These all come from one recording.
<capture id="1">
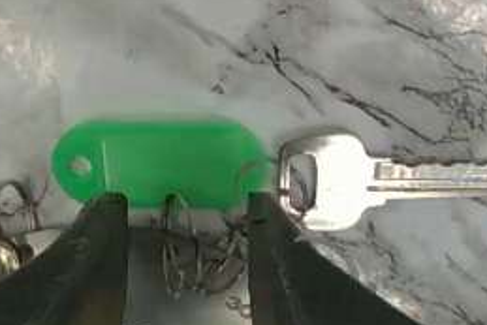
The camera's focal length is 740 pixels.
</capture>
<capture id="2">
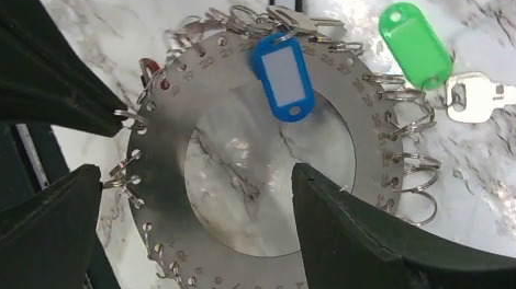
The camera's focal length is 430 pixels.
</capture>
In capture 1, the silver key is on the right.
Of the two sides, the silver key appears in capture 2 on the right.
